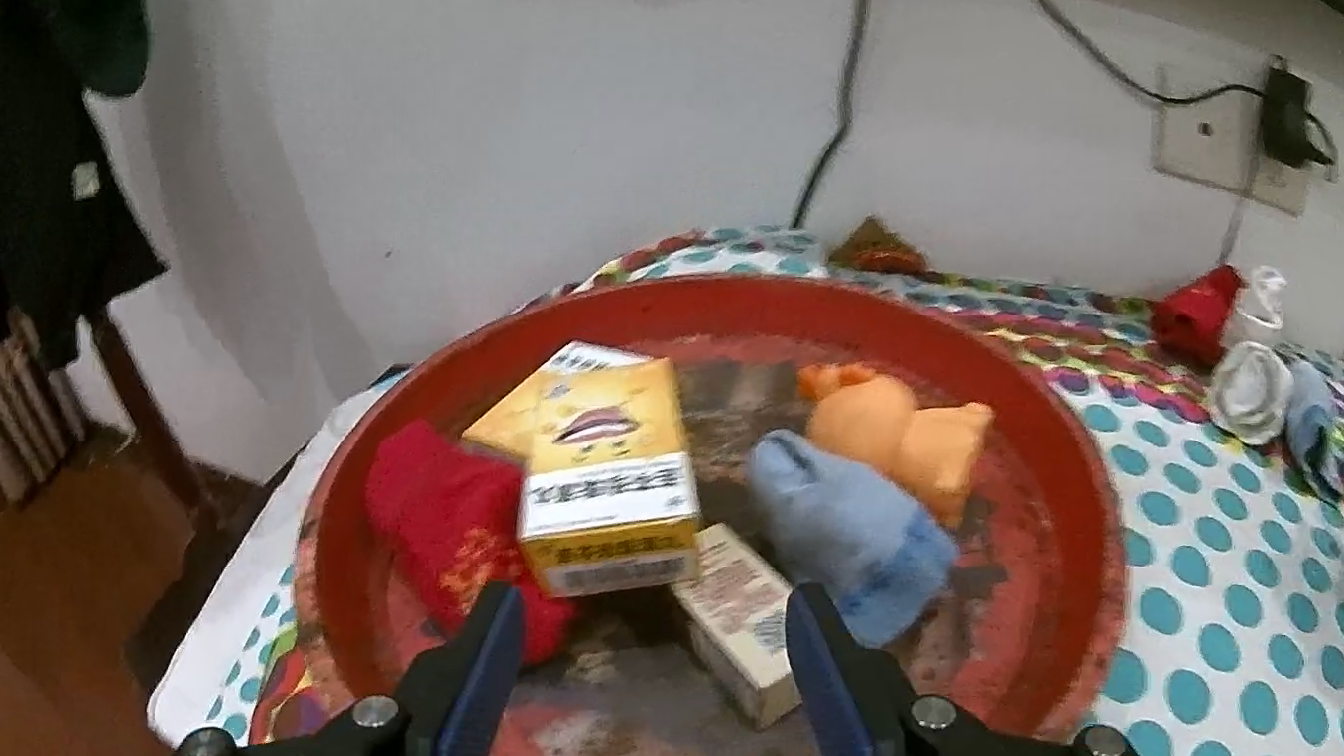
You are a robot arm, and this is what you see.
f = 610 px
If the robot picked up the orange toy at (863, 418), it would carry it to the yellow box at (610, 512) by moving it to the left in the frame.
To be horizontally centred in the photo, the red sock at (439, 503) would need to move right.
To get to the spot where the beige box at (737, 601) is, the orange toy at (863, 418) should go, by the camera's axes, 54 millimetres left, 57 millimetres down and 42 millimetres back.
